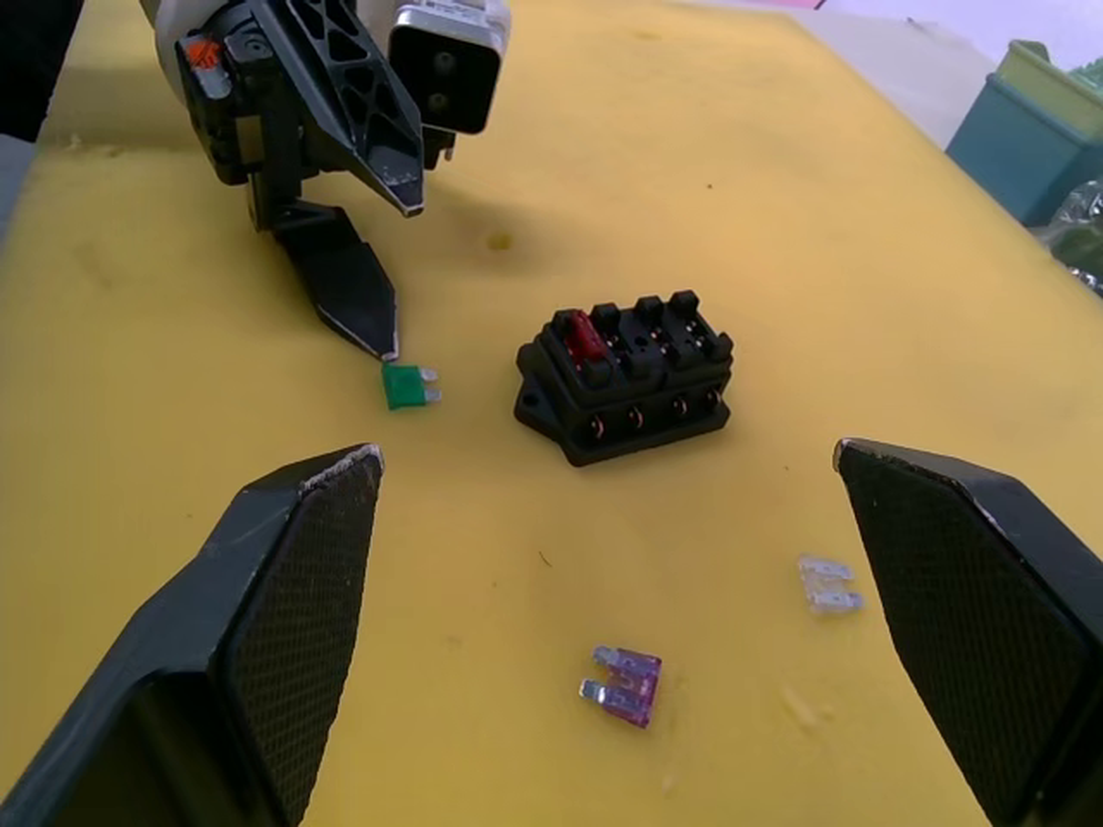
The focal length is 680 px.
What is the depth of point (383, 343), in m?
0.237
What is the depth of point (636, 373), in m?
0.214
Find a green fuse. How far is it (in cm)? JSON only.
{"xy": [404, 379], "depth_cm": 22.6}
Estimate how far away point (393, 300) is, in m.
0.250
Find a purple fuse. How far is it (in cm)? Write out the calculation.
Location: (626, 696)
Edge pixels: (611, 714), (632, 652)
Size in the image = √((632 − 611)² + (714 − 652)²) = 65 px
Actual size ≈ 1.7 cm
Depth = focal length × actual size ÷ size in the image = 680 × 1.7 ÷ 65 = 17.8 cm
